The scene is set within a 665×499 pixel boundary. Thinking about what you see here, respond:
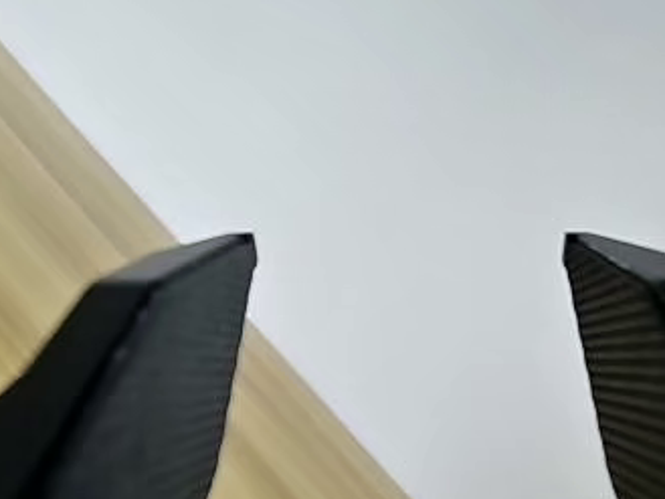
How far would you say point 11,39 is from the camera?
1.853 feet

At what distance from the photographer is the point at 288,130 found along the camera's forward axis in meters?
0.552

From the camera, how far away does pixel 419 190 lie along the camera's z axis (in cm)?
54.5

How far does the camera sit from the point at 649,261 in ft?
0.258

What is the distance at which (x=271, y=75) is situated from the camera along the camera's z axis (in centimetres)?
54.6

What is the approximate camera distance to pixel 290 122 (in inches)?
21.68

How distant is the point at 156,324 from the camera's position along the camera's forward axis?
6.9cm

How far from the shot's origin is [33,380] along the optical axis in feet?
0.208
